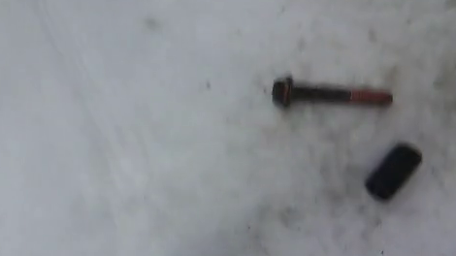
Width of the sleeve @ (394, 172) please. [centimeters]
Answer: 2 cm
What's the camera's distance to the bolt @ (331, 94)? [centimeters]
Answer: 29 cm
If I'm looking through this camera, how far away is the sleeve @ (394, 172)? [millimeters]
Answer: 280 mm
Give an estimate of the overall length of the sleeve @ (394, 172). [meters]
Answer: 0.04 m
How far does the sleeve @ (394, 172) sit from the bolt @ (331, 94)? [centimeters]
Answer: 6 cm
